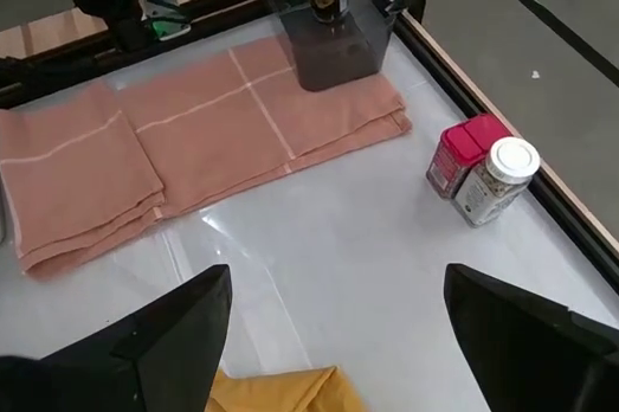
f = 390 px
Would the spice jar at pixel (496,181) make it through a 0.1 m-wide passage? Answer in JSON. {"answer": true}
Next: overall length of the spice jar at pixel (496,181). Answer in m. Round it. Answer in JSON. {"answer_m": 0.11}
